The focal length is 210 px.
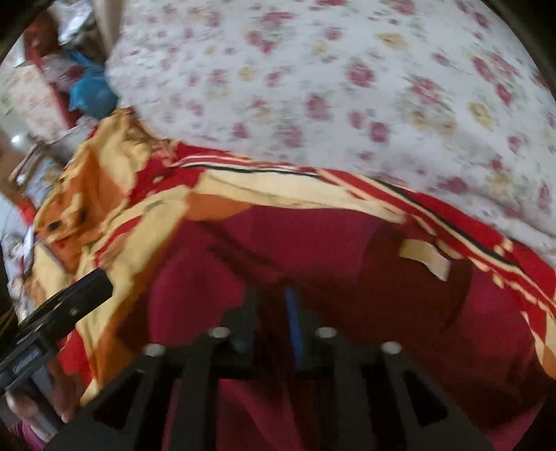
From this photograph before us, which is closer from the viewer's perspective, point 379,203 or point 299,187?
point 379,203

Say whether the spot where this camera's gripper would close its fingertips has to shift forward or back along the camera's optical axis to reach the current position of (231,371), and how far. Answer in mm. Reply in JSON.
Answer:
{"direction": "back", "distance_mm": 64}

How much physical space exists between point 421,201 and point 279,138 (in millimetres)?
174

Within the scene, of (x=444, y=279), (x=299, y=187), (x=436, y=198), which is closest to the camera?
(x=444, y=279)

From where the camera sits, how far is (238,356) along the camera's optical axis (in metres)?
0.070

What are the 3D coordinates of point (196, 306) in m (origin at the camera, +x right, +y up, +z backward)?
(-0.052, -0.050, -0.142)

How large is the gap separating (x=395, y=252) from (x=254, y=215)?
12.9 centimetres

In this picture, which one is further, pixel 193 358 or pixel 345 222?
pixel 345 222

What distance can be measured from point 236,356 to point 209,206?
0.707 feet

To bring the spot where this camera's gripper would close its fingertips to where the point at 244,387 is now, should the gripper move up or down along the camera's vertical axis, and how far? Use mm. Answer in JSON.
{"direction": "down", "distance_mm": 63}

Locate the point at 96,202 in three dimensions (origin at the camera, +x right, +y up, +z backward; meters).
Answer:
(-0.367, 0.075, -0.338)

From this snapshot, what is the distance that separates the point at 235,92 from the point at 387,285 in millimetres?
282

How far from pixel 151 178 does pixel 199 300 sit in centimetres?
32.1

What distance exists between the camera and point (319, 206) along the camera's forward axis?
211 millimetres

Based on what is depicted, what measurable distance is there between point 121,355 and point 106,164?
401 mm

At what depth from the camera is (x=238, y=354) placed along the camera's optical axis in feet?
0.233

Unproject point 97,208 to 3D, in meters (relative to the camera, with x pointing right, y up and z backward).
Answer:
(-0.363, 0.061, -0.340)

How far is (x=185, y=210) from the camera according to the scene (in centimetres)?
26.7

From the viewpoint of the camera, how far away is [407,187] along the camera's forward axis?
17.8 centimetres

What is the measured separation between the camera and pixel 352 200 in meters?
0.200

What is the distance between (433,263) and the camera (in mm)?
135

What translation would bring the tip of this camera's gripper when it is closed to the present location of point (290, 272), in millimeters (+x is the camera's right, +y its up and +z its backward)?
(15, 9, -30)

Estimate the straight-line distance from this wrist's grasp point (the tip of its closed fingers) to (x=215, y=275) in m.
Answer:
0.049

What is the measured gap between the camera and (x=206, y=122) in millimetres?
291

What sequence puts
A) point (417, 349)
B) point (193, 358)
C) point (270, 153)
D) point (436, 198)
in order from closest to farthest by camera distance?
point (193, 358) < point (417, 349) < point (436, 198) < point (270, 153)

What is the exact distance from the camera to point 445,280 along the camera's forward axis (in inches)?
5.02

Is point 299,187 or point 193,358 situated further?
point 299,187
